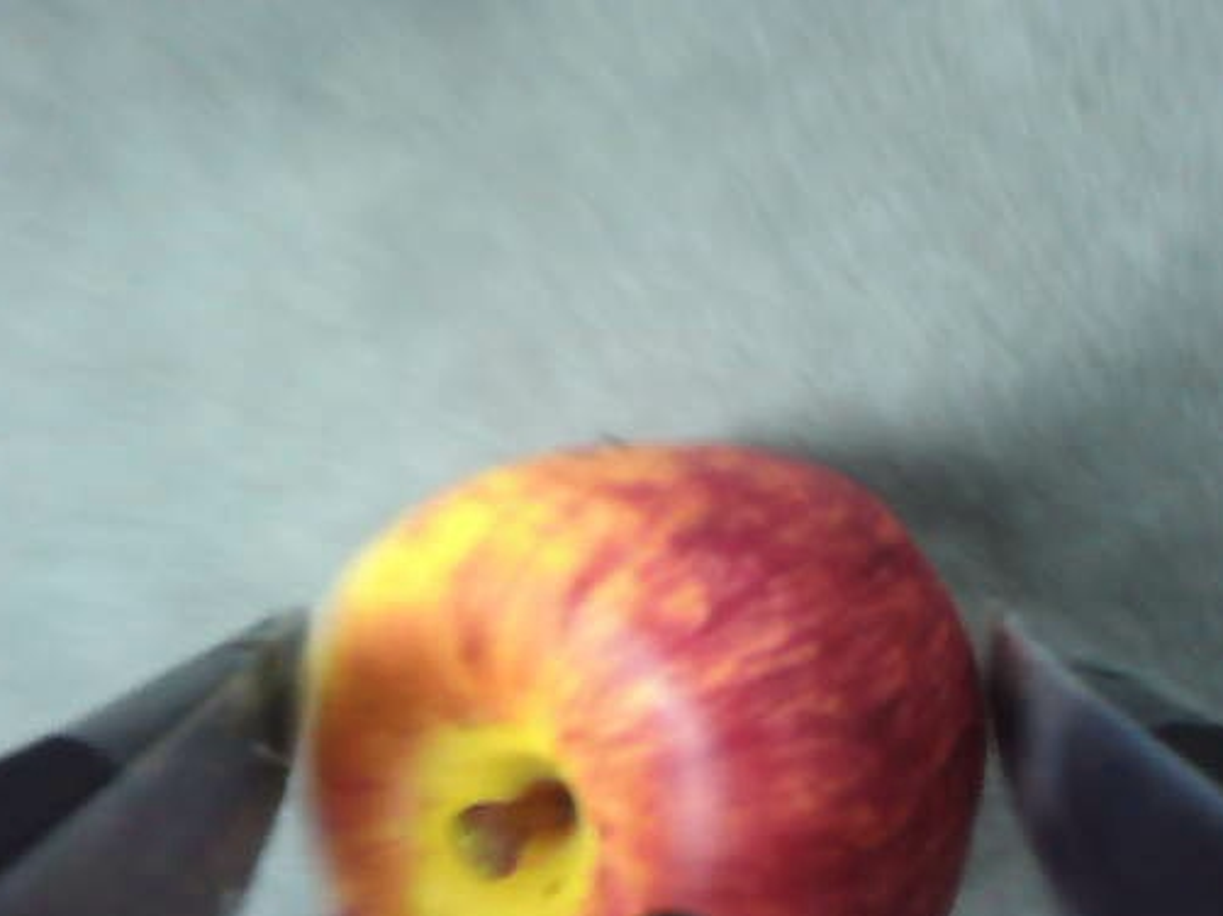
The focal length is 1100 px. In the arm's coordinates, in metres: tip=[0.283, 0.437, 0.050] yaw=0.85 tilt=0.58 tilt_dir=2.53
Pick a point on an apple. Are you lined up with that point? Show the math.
Apple: pixel (624, 683)
Where the gripper would land: (652, 635)
Gap right in the image ≈ 0.000 m
Gap up in the image ≈ -0.005 m
Image right, in the arm's axes = (cos(yaw), sin(yaw)) = (cos(0.85), sin(0.85)) = (0.660, 0.751)
Image up, in the arm's axes = (-sin(yaw), cos(yaw)) = (-0.751, 0.660)
Move = gap right × image right + gap up × image up = 0.000 × (0.660, 0.751) + (-0.005) × (-0.751, 0.660) = (0.004, -0.003) m
New position = tip + move = (0.283, 0.437) + (0.004, -0.003) = (0.287, 0.434) m
Distance to move = √(0.004² + (-0.003)²) = 0.005 m
Lined up (within 0.02 m)? 0.005 < 0.02, so yes
